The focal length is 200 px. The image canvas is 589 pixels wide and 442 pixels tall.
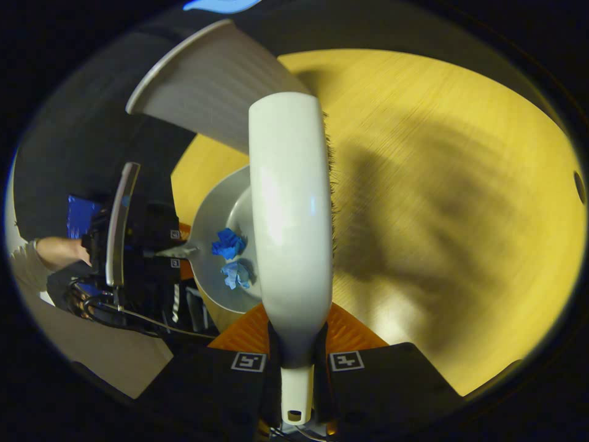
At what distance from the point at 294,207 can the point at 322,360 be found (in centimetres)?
7.6

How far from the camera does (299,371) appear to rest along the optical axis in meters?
0.089

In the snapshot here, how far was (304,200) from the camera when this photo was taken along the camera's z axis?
0.081 m

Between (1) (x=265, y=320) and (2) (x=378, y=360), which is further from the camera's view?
(1) (x=265, y=320)

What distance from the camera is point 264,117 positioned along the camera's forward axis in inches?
3.17

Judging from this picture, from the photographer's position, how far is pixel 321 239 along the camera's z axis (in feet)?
0.278

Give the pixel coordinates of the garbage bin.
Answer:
[205,86]

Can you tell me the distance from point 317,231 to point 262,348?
0.068 metres

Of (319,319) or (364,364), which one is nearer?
(364,364)

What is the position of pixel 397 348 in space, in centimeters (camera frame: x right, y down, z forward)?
(4.7, 6.2, 6.3)

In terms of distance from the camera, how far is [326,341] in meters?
0.082

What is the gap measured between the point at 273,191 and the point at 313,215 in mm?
20

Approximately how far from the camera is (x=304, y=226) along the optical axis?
82mm

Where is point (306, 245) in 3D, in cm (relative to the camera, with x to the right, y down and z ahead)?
(0.5, 1.1, 8.3)

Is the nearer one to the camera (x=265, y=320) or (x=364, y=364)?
(x=364, y=364)

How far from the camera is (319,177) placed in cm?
8.3

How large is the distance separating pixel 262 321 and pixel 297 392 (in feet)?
0.239

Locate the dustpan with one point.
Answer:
[218,215]

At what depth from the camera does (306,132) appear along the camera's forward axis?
80 millimetres
